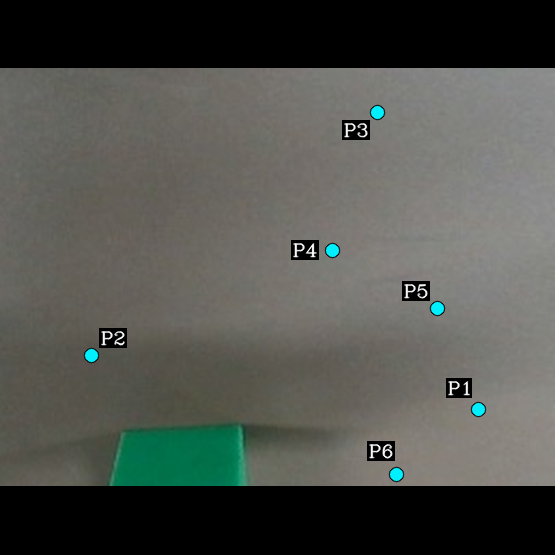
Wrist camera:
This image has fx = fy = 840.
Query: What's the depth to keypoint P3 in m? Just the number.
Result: 0.205
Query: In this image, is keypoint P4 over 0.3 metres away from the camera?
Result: no
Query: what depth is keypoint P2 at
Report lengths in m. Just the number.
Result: 0.230
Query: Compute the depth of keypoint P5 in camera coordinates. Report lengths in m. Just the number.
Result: 0.227
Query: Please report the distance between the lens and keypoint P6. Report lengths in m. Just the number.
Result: 0.248
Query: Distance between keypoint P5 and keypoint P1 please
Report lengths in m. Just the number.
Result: 0.035
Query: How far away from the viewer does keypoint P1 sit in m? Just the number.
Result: 0.240
